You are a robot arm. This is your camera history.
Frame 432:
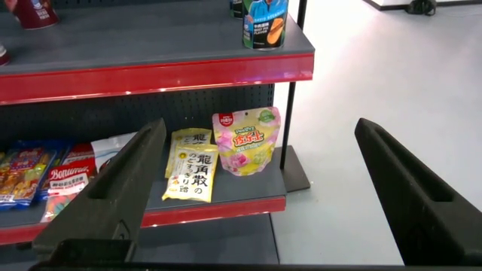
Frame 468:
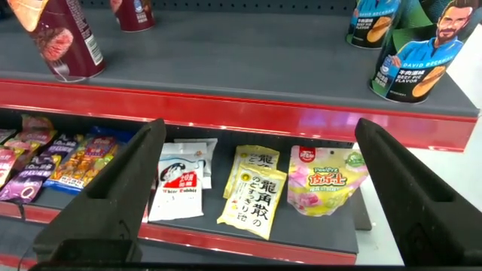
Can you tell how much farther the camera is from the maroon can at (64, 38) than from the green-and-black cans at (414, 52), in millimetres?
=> 42 millimeters
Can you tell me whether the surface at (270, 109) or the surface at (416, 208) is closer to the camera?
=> the surface at (416, 208)
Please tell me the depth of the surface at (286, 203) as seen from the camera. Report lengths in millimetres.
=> 669 millimeters
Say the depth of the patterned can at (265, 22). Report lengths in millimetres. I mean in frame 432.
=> 343 millimeters
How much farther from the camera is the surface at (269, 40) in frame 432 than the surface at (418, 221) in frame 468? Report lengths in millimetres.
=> 281 millimeters
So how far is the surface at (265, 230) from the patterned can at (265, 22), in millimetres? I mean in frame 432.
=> 895 millimeters
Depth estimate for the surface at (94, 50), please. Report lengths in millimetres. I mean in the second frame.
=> 318 millimeters
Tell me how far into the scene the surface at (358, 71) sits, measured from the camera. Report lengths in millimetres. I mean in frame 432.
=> 2055 millimeters
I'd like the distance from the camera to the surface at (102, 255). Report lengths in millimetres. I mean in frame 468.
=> 63 millimeters
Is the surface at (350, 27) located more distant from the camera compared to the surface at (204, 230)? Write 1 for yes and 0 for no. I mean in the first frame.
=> 1
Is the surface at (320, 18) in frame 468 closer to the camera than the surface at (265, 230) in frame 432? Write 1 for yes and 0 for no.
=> 1
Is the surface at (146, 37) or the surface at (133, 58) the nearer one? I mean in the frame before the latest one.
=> the surface at (133, 58)
